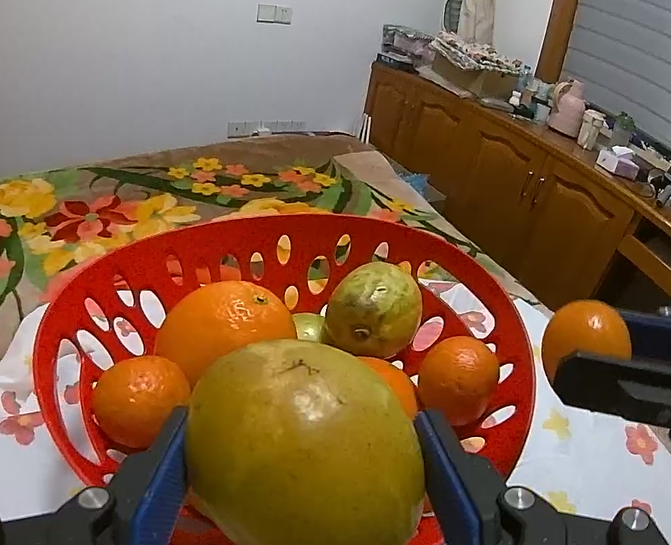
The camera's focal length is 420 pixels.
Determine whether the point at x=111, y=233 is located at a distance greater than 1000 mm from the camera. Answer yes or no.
no
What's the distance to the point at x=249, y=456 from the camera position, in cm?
Roughly 8.3 cm.
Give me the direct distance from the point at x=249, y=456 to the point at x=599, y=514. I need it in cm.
Close to 28.8 cm.
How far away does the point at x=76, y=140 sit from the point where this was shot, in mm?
Its depth is about 1561 mm.
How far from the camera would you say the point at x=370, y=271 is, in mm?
It's about 238 mm away.
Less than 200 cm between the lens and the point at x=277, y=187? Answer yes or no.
yes
